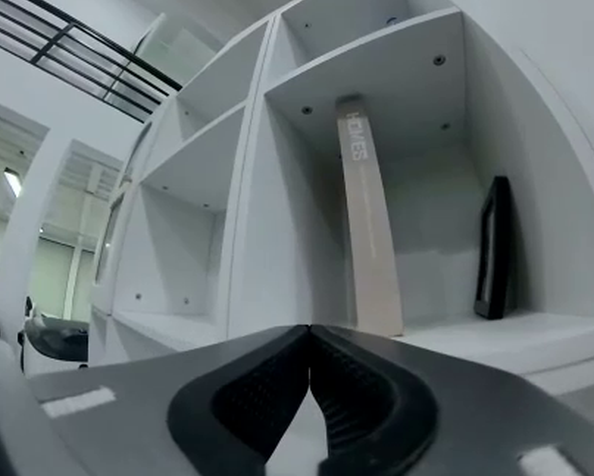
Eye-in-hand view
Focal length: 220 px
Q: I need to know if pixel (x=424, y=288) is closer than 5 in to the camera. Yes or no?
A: No.
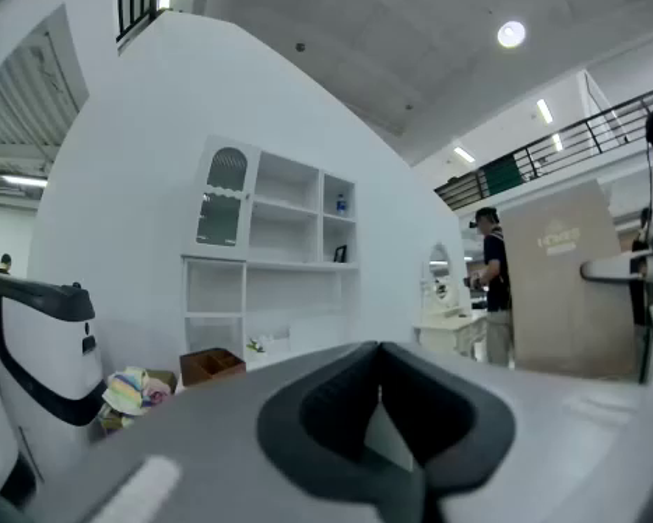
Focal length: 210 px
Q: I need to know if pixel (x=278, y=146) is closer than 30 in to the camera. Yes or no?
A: No.
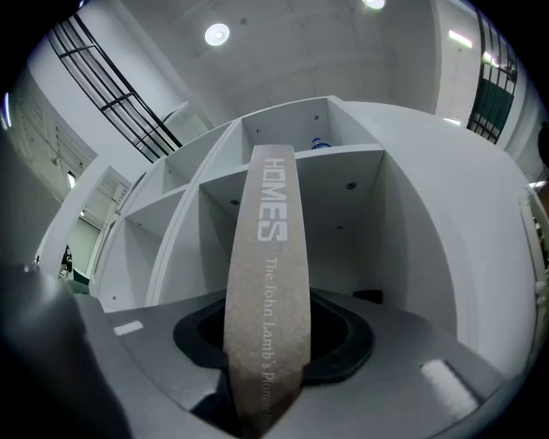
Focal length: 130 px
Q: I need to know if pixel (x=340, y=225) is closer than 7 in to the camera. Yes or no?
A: No.
